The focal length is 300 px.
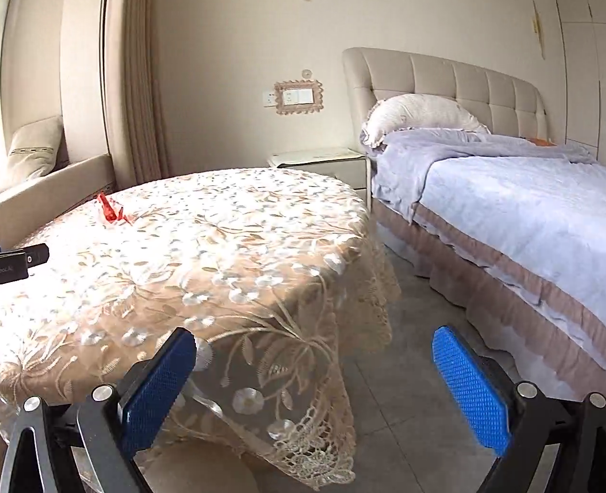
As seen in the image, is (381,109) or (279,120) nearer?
(381,109)

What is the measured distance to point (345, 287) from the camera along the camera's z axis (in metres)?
0.284

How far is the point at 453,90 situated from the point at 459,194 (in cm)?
121.8

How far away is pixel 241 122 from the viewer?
4.997 feet

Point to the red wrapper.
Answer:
[110, 211]

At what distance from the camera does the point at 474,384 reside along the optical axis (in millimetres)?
73

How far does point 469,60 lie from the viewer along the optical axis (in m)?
1.551

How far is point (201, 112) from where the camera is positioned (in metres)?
1.443

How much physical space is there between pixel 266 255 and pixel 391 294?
0.730 ft

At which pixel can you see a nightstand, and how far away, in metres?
(320, 162), 1.362 metres

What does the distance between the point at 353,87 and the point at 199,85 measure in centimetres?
85.3

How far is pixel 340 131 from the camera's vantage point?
164.9cm

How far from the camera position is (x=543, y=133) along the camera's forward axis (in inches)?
68.75

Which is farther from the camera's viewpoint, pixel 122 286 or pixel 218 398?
pixel 122 286

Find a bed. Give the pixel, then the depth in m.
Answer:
[555,246], 0.492 m

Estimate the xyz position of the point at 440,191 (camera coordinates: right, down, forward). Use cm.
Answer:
(47.2, -19.3, 93.1)

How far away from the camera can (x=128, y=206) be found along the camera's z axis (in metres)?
0.549

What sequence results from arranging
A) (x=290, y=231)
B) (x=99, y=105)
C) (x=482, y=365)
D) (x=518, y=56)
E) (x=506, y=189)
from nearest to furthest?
(x=482, y=365) < (x=290, y=231) < (x=506, y=189) < (x=99, y=105) < (x=518, y=56)

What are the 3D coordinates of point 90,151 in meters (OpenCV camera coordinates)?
(-0.966, -0.429, 1.031)

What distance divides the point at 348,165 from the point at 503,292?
3.093 ft
